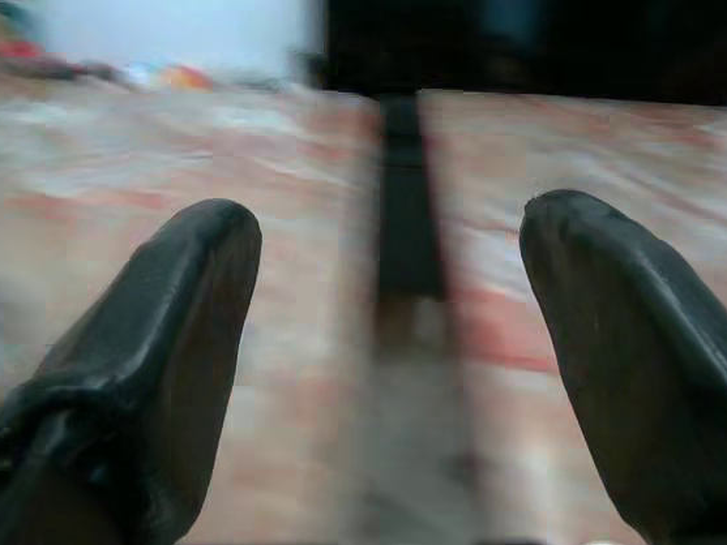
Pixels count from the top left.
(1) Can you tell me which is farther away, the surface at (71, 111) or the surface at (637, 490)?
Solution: surface at (71, 111)
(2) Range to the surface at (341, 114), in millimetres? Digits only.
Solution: 890
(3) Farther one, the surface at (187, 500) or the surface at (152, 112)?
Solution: surface at (152, 112)
